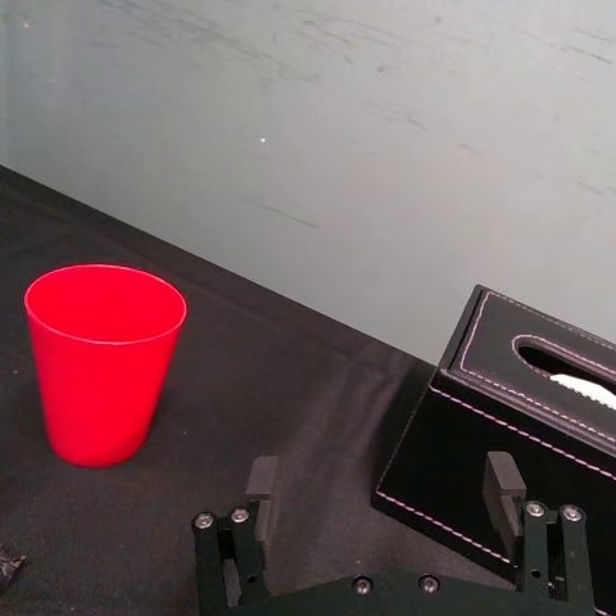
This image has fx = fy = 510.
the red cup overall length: 9.4 centimeters
